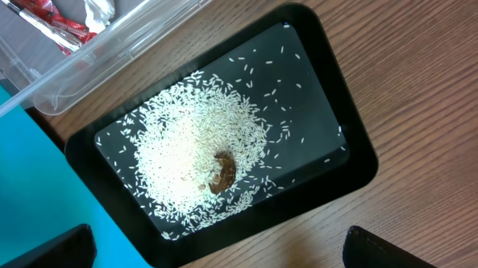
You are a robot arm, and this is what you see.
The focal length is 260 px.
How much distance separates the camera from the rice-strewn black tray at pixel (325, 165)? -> The depth is 29.4 cm.
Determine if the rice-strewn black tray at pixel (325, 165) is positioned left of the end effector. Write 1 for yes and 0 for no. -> 0
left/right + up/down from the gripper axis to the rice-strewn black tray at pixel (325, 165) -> The gripper should go 12.0 cm right and 7.3 cm down.
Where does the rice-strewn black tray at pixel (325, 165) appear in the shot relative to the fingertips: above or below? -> The rice-strewn black tray at pixel (325, 165) appears above the fingertips in the shot.
